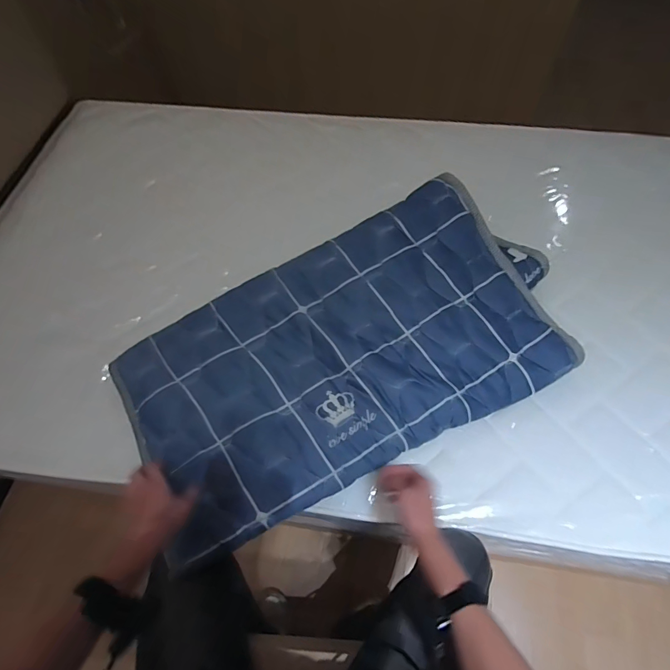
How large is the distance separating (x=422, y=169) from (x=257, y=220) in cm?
51.2

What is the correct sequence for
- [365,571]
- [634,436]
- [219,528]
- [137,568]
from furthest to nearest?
[365,571] → [634,436] → [219,528] → [137,568]

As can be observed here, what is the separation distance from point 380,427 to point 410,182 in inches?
32.51

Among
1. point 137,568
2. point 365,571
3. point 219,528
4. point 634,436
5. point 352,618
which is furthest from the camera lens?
point 365,571

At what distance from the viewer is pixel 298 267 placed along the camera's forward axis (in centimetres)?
85.2

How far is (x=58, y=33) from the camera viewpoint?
4.772ft

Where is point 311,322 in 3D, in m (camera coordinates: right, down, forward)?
(-0.048, -0.020, 0.809)

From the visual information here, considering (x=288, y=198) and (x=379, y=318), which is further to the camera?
(x=288, y=198)

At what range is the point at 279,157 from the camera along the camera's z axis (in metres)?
1.222

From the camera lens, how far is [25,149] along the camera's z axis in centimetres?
141.3

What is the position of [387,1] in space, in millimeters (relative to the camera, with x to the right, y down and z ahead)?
(56, -346, 451)

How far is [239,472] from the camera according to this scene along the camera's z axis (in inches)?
26.24

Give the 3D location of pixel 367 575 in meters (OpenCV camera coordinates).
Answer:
(0.106, 0.777, 1.161)

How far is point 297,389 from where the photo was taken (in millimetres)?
754

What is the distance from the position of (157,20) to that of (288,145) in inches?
43.35

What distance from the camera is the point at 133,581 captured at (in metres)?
0.502

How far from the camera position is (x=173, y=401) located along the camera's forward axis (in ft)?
2.453

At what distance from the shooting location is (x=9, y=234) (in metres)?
1.279

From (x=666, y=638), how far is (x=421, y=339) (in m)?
1.114

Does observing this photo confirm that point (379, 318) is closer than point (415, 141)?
Yes

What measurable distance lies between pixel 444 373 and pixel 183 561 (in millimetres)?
563

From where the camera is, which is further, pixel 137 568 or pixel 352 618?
pixel 352 618

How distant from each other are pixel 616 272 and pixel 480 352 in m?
0.447
